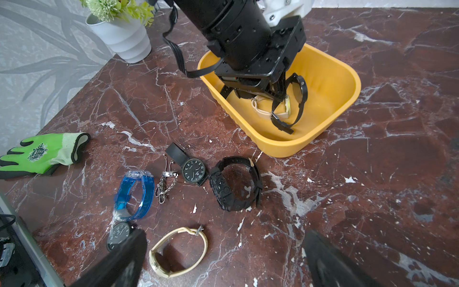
The approach depth from the fingertips to the yellow storage box near [342, 81] is about 18.6 cm.
Expressed in the hand's own frame, the displacement to the black watch near [299, 90] is 11.0 cm to the right, 4.8 cm up and 18.8 cm forward.
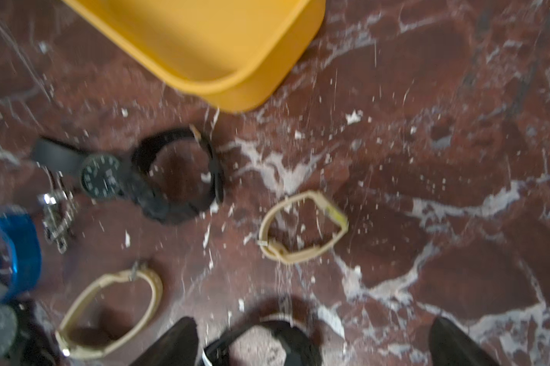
The approach depth from the fingertips to the black round-dialled watch near [100, 177] is about 14.7 cm.
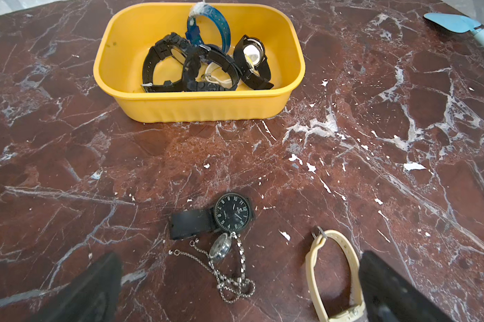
The approach depth from the fingertips to the storage box near [199, 107] is about 19.2 cm.
